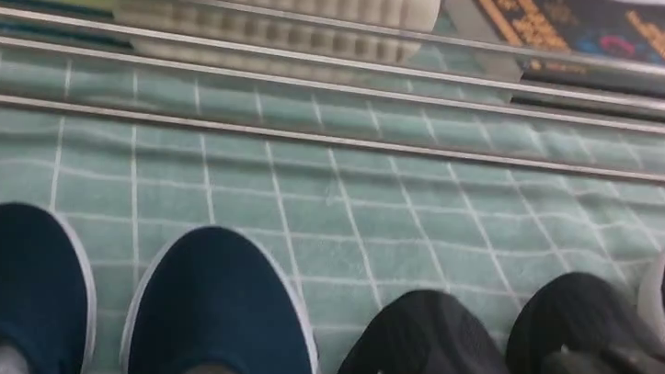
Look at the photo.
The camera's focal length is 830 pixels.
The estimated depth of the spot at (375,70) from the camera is 0.705 m.
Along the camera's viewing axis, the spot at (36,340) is 0.308 m out.
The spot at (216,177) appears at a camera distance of 0.558 m.
